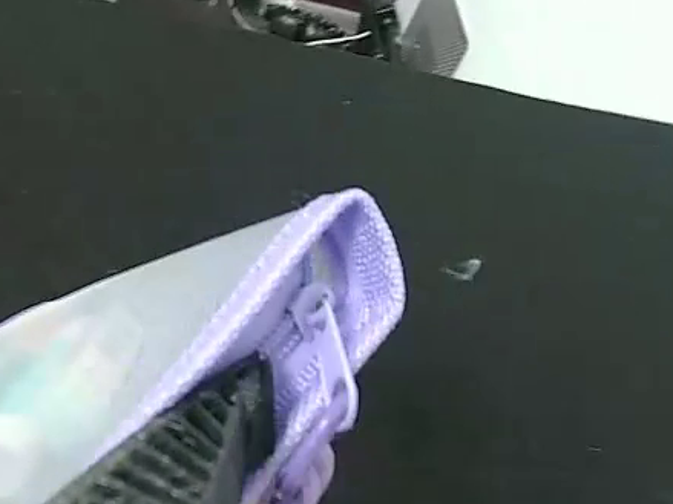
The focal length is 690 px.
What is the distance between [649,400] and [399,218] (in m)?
0.137

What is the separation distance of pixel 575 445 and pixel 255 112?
209 millimetres

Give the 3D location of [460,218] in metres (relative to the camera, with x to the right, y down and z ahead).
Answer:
(0.060, -0.016, 0.341)

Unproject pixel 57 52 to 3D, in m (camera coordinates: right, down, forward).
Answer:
(-0.133, -0.095, 0.329)

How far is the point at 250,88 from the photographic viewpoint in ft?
1.144

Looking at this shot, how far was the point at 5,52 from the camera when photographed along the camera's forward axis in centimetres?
32.2

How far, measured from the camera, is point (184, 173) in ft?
1.030

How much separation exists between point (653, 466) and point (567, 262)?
0.321 feet

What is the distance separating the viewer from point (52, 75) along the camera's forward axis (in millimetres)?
322

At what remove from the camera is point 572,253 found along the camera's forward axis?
0.347 metres

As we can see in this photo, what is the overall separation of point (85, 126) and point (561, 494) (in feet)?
0.844

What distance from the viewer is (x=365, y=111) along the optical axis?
360 mm

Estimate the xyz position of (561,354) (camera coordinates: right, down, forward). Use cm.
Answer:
(10.0, 4.6, 31.6)

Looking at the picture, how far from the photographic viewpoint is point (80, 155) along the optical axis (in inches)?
12.00

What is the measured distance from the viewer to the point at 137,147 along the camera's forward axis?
0.314m

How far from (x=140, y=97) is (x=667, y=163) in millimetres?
286

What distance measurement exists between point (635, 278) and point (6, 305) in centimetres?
28.6

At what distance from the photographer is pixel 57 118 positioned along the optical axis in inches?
12.27
